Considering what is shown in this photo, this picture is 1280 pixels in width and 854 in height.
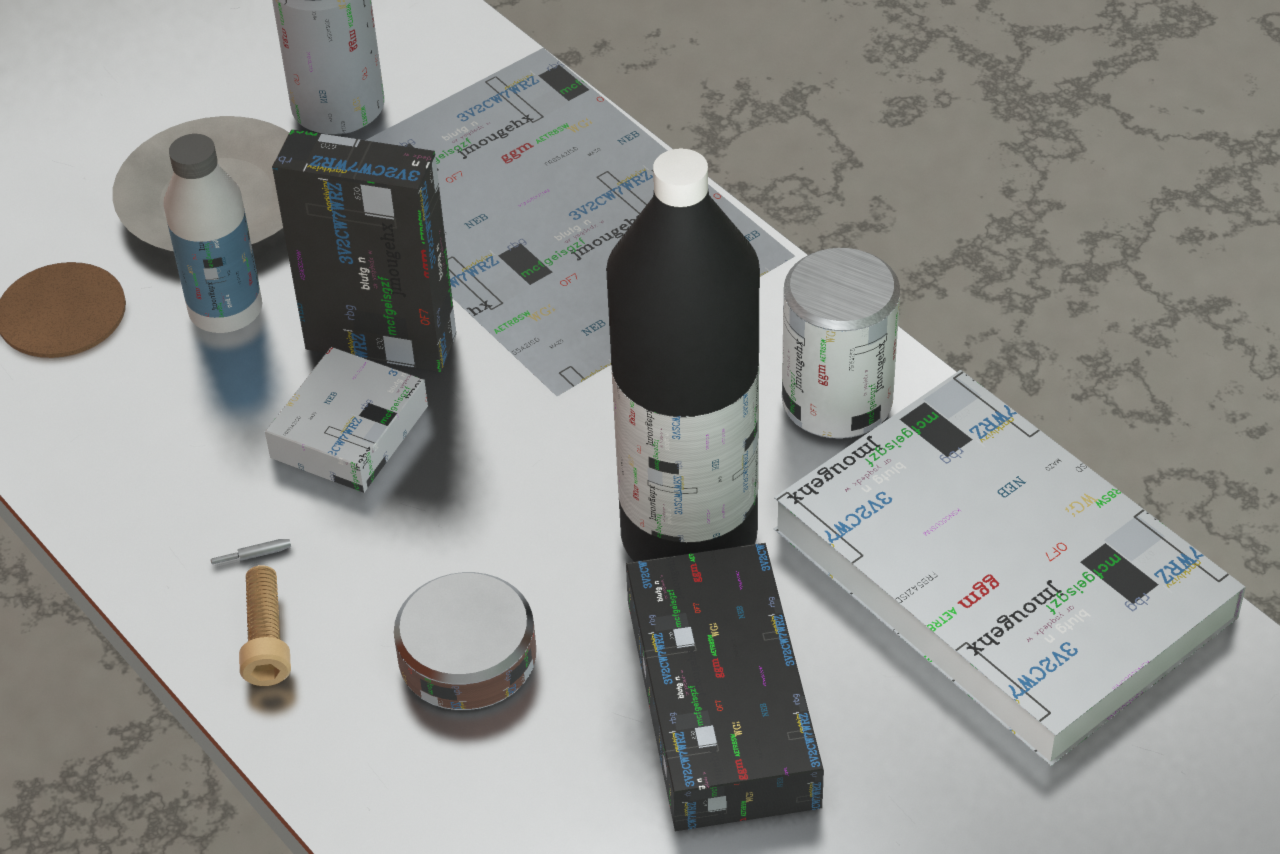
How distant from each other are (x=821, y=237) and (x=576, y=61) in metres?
0.462

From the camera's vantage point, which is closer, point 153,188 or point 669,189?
point 669,189

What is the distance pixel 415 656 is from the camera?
1537mm

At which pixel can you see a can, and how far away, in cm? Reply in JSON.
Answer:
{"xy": [465, 640], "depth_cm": 154.4}

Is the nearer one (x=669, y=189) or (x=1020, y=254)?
(x=669, y=189)

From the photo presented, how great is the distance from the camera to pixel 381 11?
200.1 centimetres

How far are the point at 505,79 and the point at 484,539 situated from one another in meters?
0.450

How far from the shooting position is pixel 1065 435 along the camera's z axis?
9.623 feet

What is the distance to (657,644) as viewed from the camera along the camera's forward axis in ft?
5.022

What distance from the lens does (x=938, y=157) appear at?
3.253m

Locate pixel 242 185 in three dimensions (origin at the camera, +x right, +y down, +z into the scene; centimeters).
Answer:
(-28.9, -17.5, 186.6)

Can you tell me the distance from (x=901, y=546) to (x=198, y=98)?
0.687 meters

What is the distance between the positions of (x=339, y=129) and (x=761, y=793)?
2.191 ft

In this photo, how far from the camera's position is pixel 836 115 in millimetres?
3312

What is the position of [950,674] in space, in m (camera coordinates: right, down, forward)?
(0.188, 0.150, 1.556)

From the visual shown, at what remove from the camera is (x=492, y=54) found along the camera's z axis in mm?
1963

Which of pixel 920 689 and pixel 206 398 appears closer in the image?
pixel 920 689

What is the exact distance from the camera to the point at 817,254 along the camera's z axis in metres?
1.649
